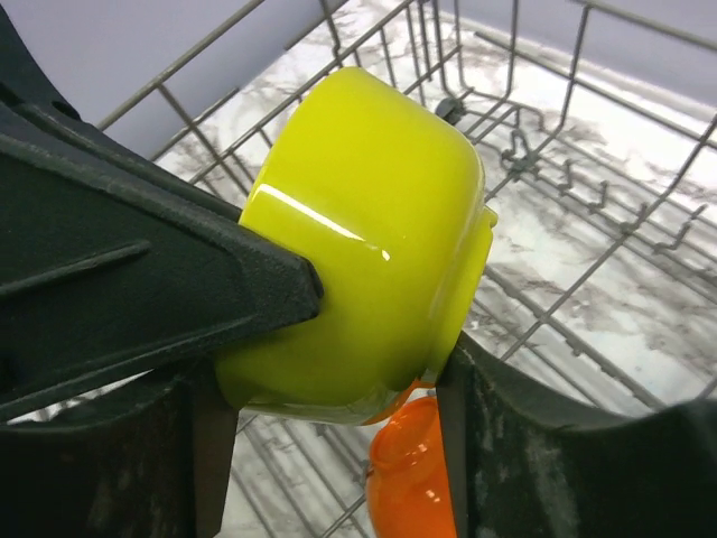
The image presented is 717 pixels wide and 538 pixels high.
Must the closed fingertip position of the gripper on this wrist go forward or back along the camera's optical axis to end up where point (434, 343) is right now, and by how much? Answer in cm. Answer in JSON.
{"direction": "back", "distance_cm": 3.7}

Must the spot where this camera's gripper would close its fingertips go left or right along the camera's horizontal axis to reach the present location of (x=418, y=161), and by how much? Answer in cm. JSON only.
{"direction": "right", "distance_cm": 1.9}

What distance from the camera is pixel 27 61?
4.43 inches

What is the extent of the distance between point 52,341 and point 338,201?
67mm

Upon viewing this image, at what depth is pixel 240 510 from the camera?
36.8cm

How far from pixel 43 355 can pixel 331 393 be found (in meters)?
0.062

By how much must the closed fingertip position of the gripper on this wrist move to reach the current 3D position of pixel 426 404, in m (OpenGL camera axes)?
(0.046, -0.062, -0.123)

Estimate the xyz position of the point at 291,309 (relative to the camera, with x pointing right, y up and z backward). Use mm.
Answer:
(-14, -7, -87)

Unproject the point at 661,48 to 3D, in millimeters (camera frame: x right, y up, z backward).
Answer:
(296, 220, -428)

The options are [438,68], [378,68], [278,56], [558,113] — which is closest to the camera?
[558,113]

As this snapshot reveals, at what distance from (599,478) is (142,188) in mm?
87

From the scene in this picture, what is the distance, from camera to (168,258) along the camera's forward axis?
8.6 centimetres

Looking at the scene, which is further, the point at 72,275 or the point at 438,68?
the point at 438,68

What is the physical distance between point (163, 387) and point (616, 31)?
0.541 meters

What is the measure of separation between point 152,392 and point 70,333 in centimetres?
2.3

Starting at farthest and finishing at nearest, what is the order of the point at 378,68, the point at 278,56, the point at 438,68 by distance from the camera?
the point at 278,56 > the point at 378,68 > the point at 438,68

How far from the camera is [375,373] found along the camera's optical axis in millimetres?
104

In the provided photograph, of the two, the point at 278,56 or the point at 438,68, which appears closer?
the point at 438,68

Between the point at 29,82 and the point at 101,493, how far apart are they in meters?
0.099

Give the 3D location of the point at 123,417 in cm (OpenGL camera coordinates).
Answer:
(-3.8, -2.3, -7.0)

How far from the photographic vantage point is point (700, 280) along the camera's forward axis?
362 mm

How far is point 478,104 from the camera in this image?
1.646ft

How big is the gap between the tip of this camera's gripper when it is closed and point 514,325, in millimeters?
273

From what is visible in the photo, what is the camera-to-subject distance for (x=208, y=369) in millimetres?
103

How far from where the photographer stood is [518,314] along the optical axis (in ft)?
1.266

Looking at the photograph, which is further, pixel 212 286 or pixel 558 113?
pixel 558 113

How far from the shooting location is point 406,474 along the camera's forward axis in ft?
0.784
